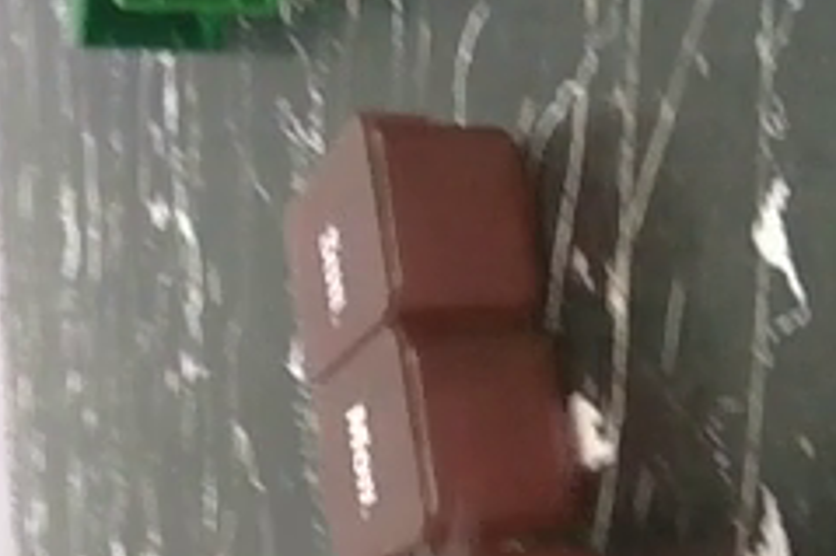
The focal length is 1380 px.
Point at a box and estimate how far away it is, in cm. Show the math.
Pixel: (418, 215)
Endpoints: (382, 112), (430, 327)
Span in pixels = √((430 - 382)² + (327 - 112)²) = 220 px
Physical span ≈ 2.9 cm
Distance from the camera = focal length · physical span / span in pixels = 1380 · 2.9 / 220 = 18.2 cm
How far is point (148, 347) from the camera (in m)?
0.424
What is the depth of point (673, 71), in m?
0.152
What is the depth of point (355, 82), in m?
0.243
